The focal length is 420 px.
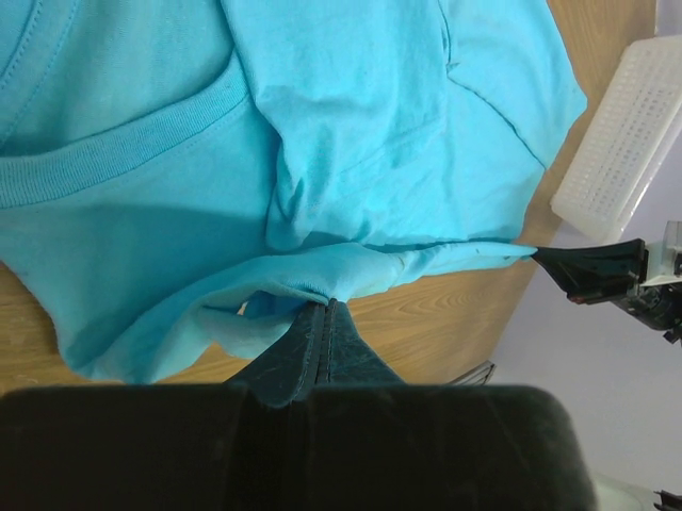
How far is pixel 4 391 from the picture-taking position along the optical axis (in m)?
0.17

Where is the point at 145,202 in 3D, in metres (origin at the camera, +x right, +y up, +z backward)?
(-0.082, 0.024, -0.171)

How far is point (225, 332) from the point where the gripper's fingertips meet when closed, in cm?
4.5

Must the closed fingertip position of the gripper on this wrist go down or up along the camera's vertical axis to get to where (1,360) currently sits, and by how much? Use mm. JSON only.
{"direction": "down", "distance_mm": 22}

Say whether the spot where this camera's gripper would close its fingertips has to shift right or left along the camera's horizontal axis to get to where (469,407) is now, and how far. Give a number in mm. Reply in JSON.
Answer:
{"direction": "right", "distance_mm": 16}

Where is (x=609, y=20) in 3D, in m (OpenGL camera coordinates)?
(0.329, 0.299, -0.513)

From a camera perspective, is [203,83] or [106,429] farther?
[203,83]

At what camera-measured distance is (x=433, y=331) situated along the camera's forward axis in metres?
0.55

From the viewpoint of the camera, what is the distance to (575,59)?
48.7 centimetres

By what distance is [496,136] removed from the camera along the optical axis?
409 millimetres

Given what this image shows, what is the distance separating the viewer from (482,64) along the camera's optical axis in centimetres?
31.6

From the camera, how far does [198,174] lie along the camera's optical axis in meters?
0.18

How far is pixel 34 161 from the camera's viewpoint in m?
0.13

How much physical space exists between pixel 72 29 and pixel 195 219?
8.6 cm

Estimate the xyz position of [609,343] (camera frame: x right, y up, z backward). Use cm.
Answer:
(54.6, -16.9, -85.1)

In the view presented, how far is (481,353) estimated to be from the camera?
0.84 m

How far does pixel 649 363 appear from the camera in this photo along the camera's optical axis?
810mm

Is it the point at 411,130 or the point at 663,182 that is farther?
the point at 663,182

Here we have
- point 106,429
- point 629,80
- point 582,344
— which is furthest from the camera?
point 582,344

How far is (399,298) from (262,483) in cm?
37.6

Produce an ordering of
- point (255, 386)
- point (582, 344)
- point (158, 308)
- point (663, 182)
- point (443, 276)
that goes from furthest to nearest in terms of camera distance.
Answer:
point (582, 344), point (663, 182), point (443, 276), point (158, 308), point (255, 386)

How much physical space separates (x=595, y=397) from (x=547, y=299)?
0.22m

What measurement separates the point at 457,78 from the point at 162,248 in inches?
9.35

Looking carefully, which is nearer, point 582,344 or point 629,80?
point 629,80

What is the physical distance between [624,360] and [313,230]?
33.38 inches

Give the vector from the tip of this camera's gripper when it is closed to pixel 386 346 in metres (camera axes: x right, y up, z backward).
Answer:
(0.051, -0.075, -0.298)

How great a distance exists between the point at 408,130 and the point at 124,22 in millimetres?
176
